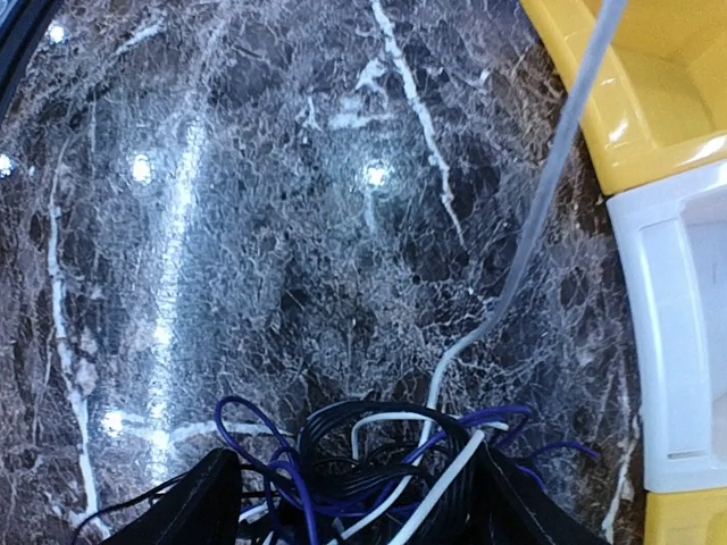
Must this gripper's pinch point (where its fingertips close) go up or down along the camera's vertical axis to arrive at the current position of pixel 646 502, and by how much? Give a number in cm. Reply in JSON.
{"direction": "down", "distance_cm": 4.1}

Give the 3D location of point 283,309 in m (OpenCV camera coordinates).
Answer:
(-0.025, 0.013, 0.138)

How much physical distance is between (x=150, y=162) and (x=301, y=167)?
2.57 inches

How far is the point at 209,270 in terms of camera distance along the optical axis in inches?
5.44

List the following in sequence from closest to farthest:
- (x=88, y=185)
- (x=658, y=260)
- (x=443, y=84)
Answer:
(x=658, y=260), (x=88, y=185), (x=443, y=84)

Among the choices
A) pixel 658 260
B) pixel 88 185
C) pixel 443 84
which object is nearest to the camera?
pixel 658 260

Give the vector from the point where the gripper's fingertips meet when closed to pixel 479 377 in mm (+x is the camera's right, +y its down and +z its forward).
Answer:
(48, -13, 45)

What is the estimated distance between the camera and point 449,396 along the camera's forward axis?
0.136 meters

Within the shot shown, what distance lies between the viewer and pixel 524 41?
174 millimetres

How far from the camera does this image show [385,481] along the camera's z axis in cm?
10.5

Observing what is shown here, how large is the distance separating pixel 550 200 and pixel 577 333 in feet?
0.193

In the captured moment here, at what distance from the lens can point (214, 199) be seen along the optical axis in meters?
0.144

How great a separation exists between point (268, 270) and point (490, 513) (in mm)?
107

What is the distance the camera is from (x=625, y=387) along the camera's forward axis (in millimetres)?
142

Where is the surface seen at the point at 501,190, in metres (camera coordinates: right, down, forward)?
(0.063, -0.035, 0.154)

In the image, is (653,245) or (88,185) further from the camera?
(88,185)

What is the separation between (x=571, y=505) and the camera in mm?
130

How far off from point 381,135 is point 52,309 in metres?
0.157

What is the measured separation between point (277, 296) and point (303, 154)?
0.057 metres

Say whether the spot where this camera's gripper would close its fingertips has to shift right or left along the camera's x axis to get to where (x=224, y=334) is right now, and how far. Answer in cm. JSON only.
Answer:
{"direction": "left", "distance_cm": 4.7}

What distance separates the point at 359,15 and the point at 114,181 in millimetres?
142

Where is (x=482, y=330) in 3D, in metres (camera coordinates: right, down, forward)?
(0.049, 0.022, 0.142)

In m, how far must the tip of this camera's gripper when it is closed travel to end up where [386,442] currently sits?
0.041

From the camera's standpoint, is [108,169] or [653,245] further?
[108,169]

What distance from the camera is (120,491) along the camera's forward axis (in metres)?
0.119

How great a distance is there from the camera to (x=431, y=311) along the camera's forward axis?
142 mm

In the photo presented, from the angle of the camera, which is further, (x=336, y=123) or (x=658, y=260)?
(x=336, y=123)
